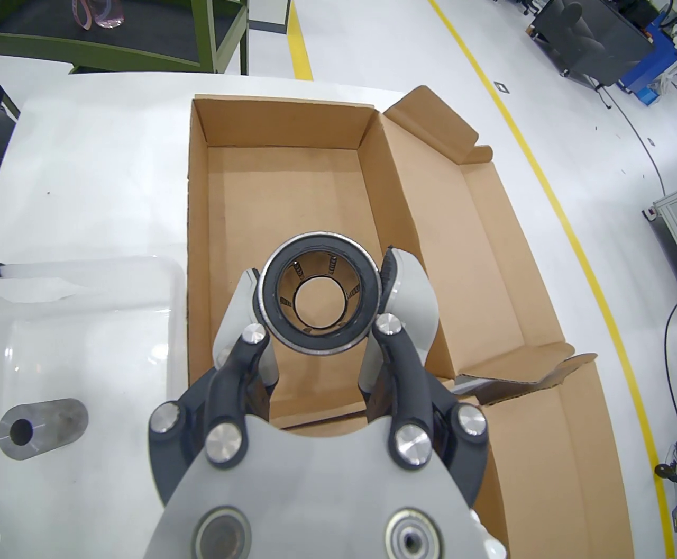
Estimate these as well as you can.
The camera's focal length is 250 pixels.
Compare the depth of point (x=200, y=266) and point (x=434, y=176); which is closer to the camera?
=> point (x=200, y=266)
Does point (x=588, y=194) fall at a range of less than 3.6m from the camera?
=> yep
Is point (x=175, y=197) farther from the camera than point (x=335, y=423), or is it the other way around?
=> point (x=175, y=197)
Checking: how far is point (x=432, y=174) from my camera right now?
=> about 0.335m
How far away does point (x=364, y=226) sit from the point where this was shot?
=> about 0.325m
